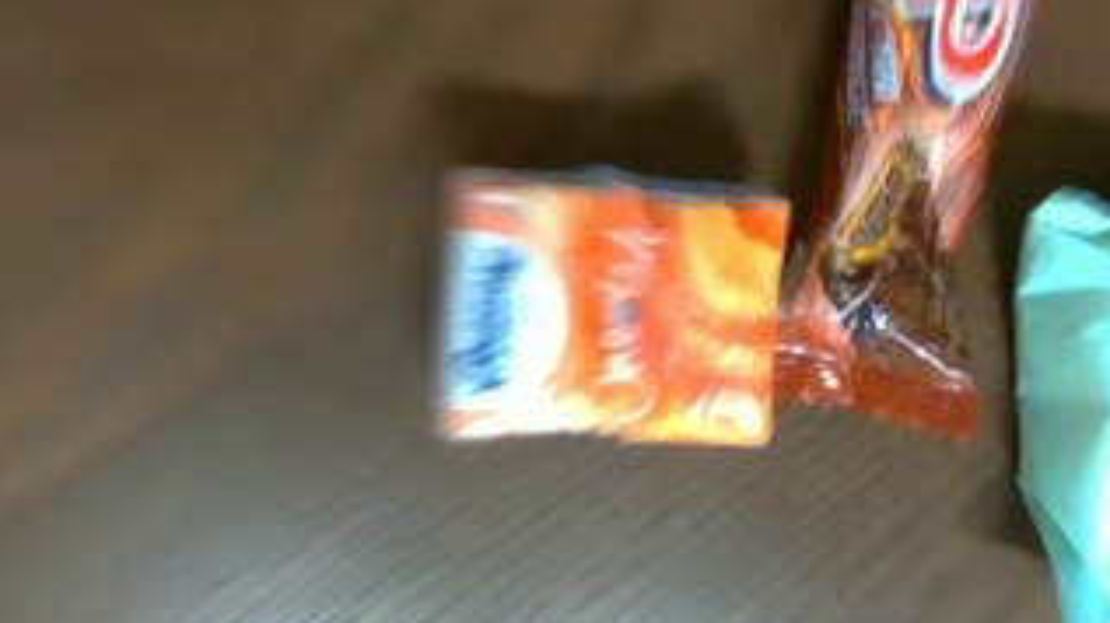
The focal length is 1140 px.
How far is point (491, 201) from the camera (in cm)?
24.7
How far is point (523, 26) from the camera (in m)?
0.266
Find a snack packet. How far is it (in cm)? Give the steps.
Position in the image: (614, 274)
Edges: (445, 303), (770, 312)
Span in pixels = sqrt((770 - 445)^2 + (312 - 303)^2) = 325 px
Physical span: about 7.2 cm
Depth = focal length * physical span / span in pixels = 1140 * 7.2 / 325 = 25.3 cm
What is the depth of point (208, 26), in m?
0.261
